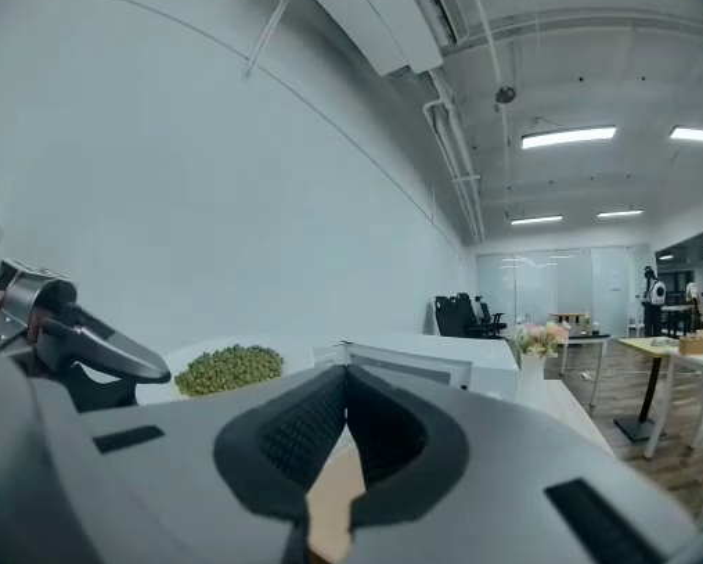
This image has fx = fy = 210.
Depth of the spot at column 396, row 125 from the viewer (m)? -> Looks like 1.848 m.
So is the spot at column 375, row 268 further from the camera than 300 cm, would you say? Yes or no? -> no
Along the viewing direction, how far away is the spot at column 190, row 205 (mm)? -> I'd estimate 518 mm.
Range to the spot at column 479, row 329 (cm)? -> It's about 359.9 cm away.
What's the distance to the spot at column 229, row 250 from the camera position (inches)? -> Maybe 24.9 in.
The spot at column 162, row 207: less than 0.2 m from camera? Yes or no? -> no
